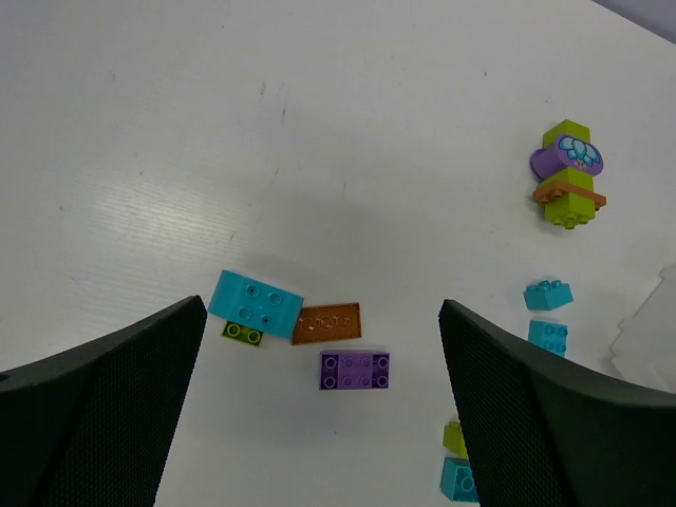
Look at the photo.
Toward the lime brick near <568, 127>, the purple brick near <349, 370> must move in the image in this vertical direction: up.
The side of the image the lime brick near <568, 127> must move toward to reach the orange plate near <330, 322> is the left.
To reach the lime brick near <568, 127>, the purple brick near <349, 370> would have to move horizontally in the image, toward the right.
